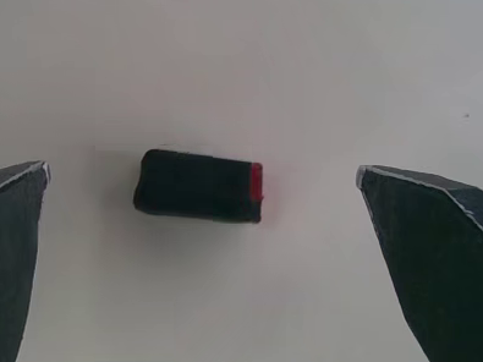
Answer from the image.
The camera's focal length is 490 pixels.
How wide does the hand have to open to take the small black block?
1.7 cm
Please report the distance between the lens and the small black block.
12.5 cm
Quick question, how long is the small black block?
3.2 cm
